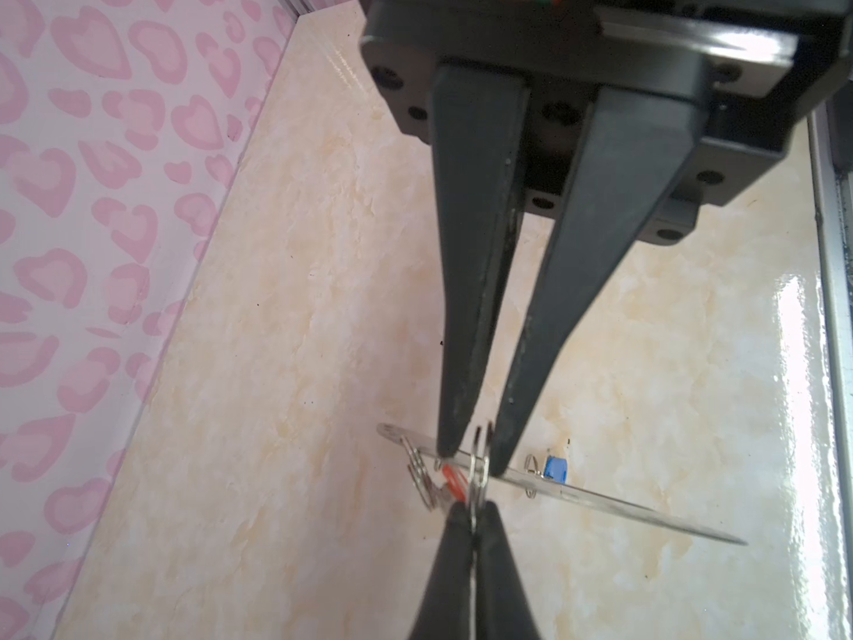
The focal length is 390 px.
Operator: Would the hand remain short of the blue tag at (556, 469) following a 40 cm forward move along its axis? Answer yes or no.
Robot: No.
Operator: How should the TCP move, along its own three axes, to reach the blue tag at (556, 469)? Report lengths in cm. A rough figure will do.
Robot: Go 7 cm right, 16 cm down and 15 cm forward.
